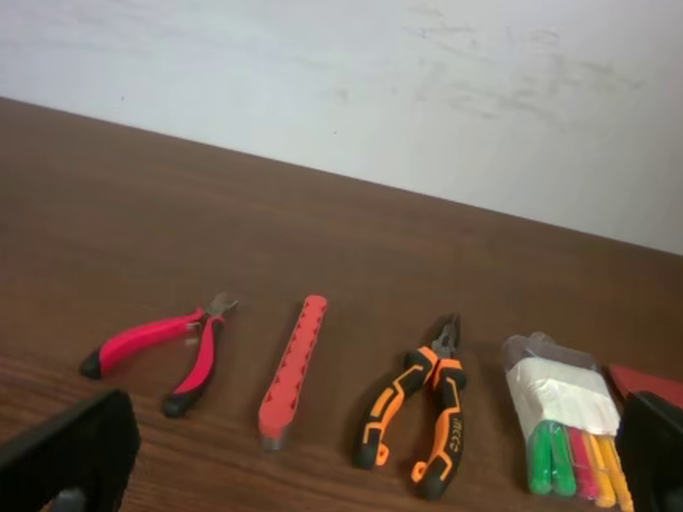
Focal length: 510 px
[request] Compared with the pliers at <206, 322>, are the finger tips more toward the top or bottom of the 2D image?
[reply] Bottom.
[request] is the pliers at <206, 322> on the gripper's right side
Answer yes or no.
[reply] No.
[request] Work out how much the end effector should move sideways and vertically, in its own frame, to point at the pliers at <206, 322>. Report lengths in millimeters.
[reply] Left by 114 mm / down by 128 mm.
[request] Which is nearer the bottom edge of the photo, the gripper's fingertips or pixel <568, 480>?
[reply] Pixel <568, 480>.
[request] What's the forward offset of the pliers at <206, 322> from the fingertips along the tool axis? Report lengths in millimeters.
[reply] 212 mm.
